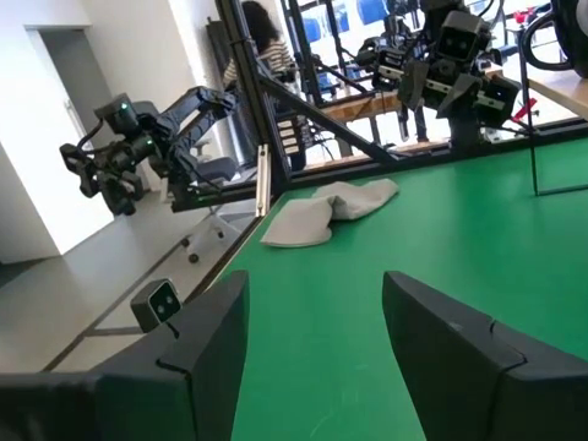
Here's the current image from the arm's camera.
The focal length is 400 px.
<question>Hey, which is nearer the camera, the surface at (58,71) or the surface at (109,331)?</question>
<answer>the surface at (109,331)</answer>
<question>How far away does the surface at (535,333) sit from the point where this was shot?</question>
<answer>roughly 0.30m</answer>
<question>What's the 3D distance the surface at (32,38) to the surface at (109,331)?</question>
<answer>roughly 3.05m</answer>
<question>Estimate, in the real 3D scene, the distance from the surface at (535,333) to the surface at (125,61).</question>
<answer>roughly 4.31m</answer>
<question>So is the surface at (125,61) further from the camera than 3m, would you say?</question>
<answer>yes</answer>
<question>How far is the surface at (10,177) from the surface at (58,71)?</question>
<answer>roughly 1.18m</answer>
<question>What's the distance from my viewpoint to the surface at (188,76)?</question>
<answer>roughly 3.74m</answer>
